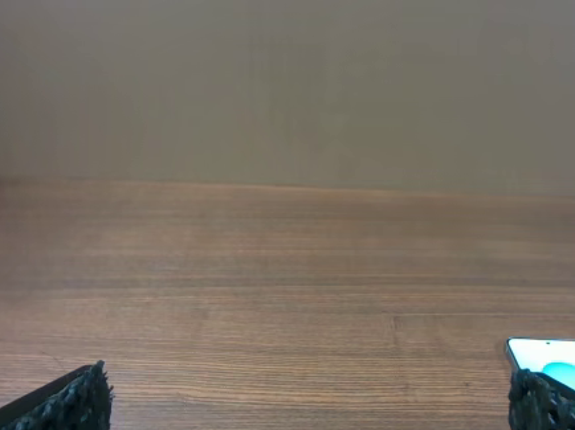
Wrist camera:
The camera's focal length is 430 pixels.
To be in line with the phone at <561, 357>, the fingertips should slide 19.2 centimetres right.
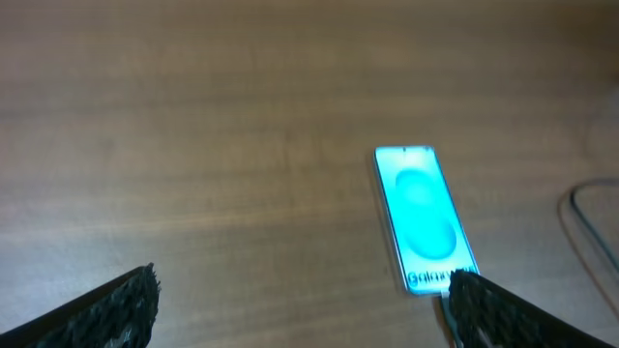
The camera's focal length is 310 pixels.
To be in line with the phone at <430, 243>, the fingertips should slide 11.1 centimetres right.
